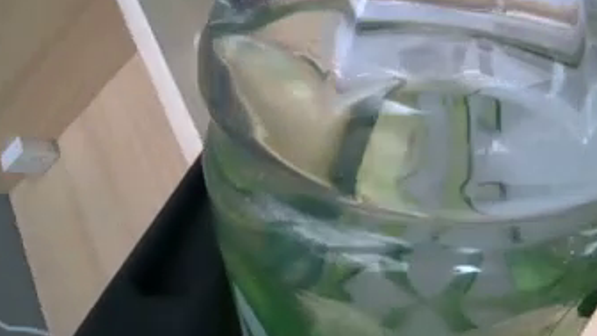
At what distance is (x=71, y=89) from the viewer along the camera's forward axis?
4.164ft

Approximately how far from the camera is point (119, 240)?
1302 mm

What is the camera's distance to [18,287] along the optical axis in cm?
134.1

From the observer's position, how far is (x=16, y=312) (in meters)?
1.303

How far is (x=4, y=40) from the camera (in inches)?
43.49

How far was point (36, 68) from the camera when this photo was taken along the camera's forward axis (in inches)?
46.71

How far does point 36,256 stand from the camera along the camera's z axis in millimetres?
1432

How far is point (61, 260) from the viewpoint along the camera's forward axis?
54.97 inches

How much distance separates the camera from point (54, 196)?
1.416m
